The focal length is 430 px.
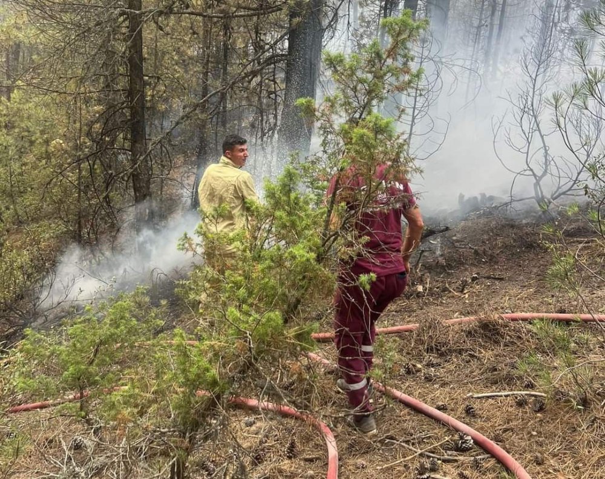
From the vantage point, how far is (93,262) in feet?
25.6

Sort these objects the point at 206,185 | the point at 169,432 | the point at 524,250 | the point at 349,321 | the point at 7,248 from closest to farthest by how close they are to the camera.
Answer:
the point at 169,432 → the point at 349,321 → the point at 206,185 → the point at 524,250 → the point at 7,248

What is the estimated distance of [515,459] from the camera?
2.40m

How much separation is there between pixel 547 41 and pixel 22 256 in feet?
37.6

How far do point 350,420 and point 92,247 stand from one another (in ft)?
22.4

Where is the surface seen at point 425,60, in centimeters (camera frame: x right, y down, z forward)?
(236, -344, 824)

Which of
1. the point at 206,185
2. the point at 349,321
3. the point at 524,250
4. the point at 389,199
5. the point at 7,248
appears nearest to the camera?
the point at 389,199

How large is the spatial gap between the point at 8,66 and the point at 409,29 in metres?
7.95

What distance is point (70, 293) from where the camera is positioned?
7.36m

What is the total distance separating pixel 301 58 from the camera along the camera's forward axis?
19.4ft

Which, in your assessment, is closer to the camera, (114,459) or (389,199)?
(114,459)

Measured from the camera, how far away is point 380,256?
2645 millimetres

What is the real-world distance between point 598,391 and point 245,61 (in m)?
5.88

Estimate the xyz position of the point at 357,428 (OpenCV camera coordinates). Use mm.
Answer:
(341, 1166, 2654)

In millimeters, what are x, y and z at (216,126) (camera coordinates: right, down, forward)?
(-1556, -2051, 7824)

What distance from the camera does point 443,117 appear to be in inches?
658

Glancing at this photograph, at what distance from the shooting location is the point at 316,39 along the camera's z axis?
19.5 ft

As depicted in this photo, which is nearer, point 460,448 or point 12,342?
point 460,448

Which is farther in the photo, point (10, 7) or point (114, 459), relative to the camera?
point (10, 7)

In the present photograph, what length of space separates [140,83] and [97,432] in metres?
4.96

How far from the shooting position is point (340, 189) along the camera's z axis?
1.98m

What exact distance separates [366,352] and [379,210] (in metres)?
1.00

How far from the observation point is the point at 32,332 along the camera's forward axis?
242cm
